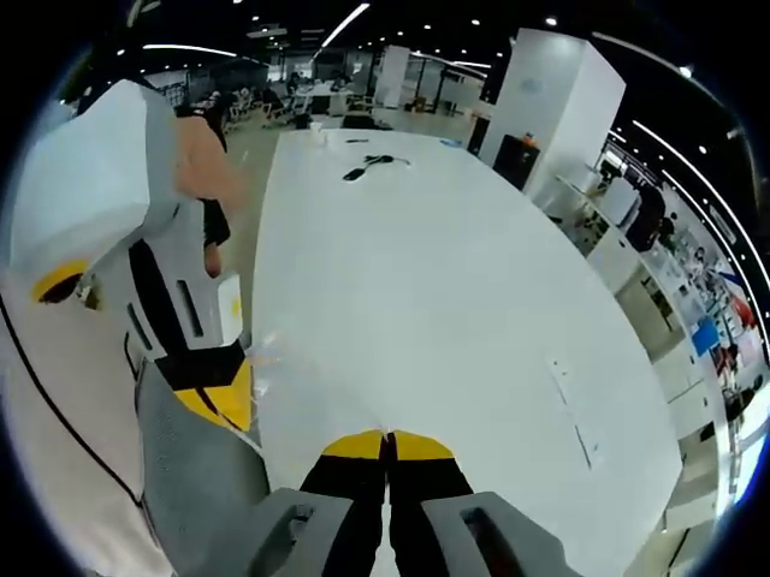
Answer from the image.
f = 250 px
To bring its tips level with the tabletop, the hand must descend 257 millimetres.
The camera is 389 millimetres above the tabletop.
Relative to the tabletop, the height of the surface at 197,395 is 264 millimetres.
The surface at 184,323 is 304 millimetres above the tabletop.
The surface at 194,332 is 300 millimetres above the tabletop.
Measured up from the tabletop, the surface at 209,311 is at 310 millimetres.
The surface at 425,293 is 0 millimetres above the tabletop.
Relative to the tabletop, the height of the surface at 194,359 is 284 millimetres.
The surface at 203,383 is 273 millimetres above the tabletop.
